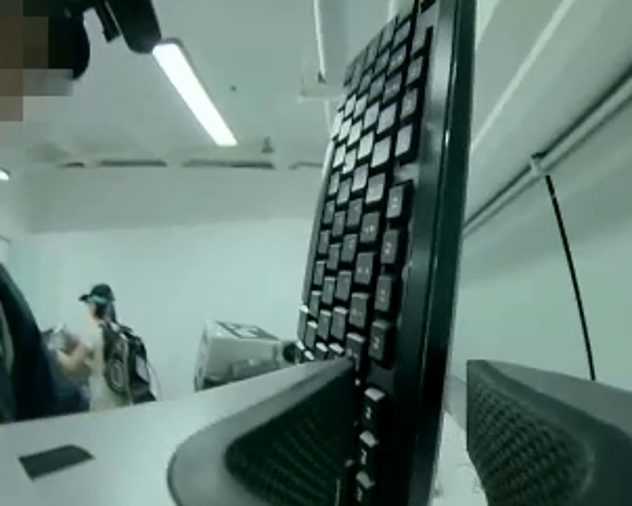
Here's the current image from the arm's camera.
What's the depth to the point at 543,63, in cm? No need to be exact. 55 cm
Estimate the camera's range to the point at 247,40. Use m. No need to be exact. 2.27 m
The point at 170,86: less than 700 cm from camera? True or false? true
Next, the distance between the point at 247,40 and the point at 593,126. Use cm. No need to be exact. 255 cm
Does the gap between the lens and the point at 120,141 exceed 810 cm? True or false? false
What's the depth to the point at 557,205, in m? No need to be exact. 0.86 m
